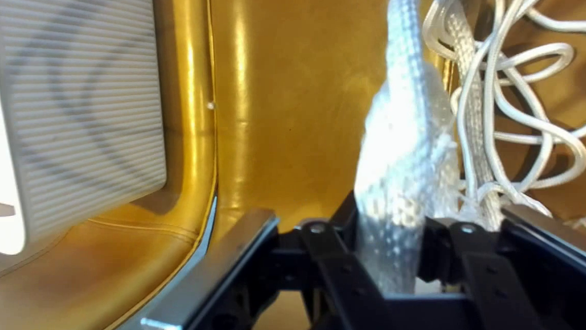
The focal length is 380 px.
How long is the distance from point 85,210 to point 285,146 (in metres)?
0.184

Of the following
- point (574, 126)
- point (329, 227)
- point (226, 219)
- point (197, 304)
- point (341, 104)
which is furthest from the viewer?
point (226, 219)

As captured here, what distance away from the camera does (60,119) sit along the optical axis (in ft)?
0.995

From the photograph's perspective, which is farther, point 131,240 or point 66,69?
point 131,240

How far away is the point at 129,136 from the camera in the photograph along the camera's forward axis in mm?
365

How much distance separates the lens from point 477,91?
28.7cm

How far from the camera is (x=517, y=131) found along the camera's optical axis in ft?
0.934

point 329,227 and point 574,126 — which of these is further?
point 574,126

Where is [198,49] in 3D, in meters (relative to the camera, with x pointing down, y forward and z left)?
(-0.113, 0.375, 0.092)

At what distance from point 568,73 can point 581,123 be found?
3.7 centimetres

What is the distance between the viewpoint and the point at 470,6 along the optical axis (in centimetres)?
28.3

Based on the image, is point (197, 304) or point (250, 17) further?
point (250, 17)

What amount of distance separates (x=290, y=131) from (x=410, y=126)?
0.722 ft

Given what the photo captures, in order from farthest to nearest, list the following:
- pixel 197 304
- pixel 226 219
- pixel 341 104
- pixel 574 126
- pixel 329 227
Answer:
pixel 226 219, pixel 341 104, pixel 574 126, pixel 329 227, pixel 197 304

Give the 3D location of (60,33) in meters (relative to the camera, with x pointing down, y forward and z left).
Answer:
(-0.101, 0.297, 0.179)

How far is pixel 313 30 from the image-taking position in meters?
0.331

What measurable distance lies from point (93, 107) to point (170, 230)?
14.2cm

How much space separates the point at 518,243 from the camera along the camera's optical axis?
12.3 cm

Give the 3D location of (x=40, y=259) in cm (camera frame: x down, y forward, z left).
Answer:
(9.7, 39.0, 25.8)

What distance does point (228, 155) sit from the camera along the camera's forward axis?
1.277 ft

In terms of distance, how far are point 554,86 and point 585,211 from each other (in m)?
0.096

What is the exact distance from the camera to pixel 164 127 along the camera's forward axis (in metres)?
0.405

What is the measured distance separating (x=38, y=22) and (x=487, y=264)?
327 millimetres
